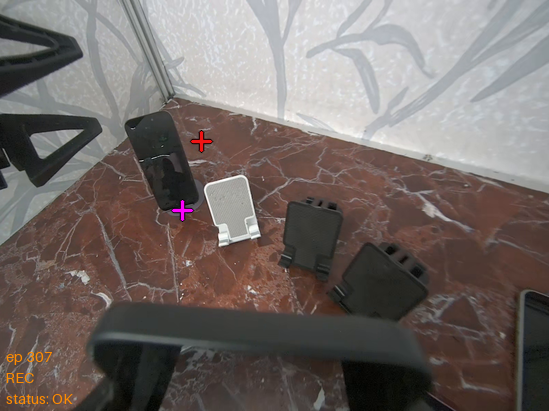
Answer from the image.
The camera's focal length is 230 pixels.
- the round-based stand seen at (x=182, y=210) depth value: 42 cm
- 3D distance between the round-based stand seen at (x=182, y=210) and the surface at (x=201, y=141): 19 cm
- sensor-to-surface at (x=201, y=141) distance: 54 cm
